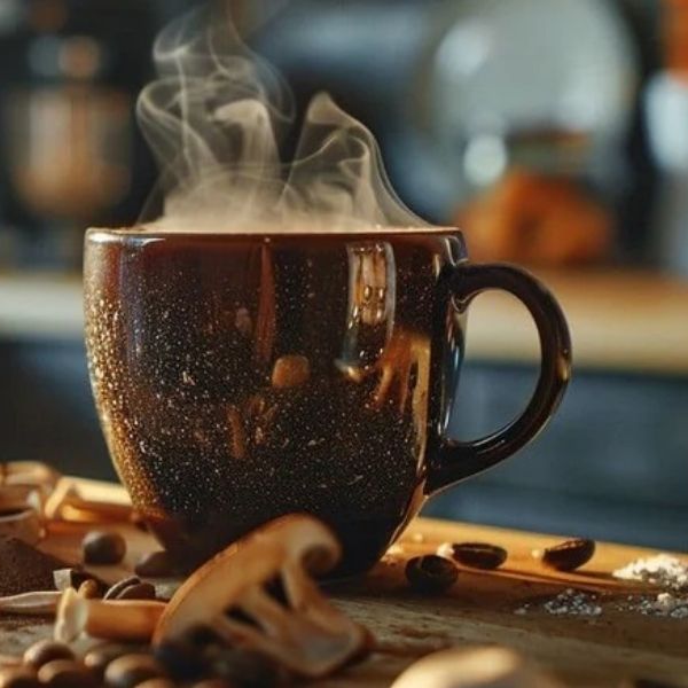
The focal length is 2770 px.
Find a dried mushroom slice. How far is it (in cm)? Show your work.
Pixel: (266, 611)
Edge pixels: (179, 588), (366, 630)
Size in pixels = sqrt((366 - 179)**2 + (630 - 588)**2) = 192 px
Physical size ~ 4.8 cm
Distance = focal length * physical size / size in pixels = 2770 * 4.8 / 192 = 69.2 cm
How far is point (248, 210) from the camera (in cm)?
81.4
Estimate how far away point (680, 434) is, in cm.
138.9
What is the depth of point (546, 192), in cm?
175.6
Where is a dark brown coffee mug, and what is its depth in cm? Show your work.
Pixel: (296, 377)
Edge pixels: (93, 381), (568, 374)
Size in pixels = sqrt((568 - 93)**2 + (381 - 374)**2) = 475 px
Physical size ~ 12.9 cm
Distance = focal length * physical size / size in pixels = 2770 * 12.9 / 475 = 75.2 cm
